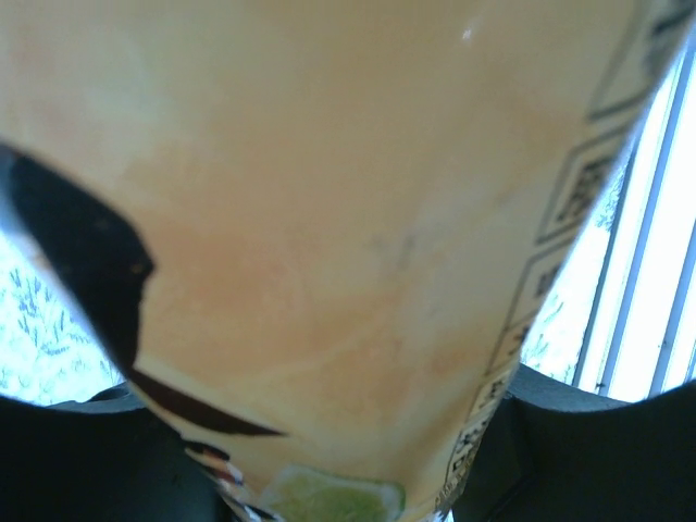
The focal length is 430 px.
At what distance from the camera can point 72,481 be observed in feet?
0.16

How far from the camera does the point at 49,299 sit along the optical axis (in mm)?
365

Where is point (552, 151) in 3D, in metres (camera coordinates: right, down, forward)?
(0.023, -0.012, 0.046)

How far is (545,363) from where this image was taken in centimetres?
28.5

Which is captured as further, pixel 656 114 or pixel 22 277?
pixel 22 277

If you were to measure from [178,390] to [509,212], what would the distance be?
0.05m

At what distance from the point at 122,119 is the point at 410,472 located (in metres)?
0.07

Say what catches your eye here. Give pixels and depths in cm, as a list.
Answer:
- label [566,207]: 5.0 cm

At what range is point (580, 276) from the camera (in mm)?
280

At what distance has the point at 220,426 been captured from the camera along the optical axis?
0.07 metres

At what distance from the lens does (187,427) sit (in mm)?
67

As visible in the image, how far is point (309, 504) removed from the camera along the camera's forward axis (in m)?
0.07

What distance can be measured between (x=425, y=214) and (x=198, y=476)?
0.215ft

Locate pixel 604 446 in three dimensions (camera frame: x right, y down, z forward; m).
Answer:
(0.031, 0.022, 0.051)

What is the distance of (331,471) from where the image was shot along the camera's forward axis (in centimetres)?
7.0

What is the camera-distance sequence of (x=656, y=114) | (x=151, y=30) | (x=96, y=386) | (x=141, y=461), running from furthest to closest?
(x=96, y=386) > (x=656, y=114) > (x=141, y=461) > (x=151, y=30)

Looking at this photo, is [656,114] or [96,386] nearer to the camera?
[656,114]

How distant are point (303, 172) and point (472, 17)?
22 mm
